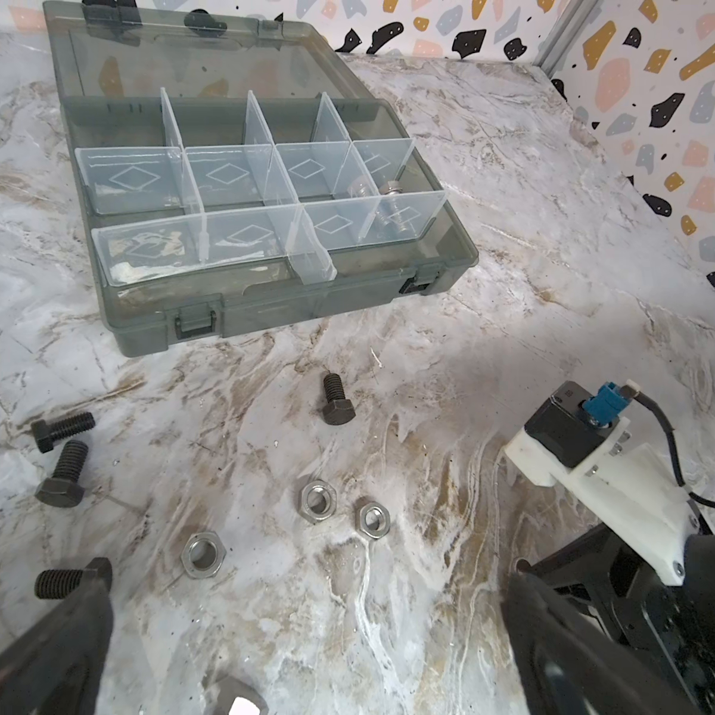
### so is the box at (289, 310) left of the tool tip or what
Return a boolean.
True

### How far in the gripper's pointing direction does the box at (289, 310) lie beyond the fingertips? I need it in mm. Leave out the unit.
225

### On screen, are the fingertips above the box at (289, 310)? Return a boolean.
False

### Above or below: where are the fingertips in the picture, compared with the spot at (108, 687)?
Above

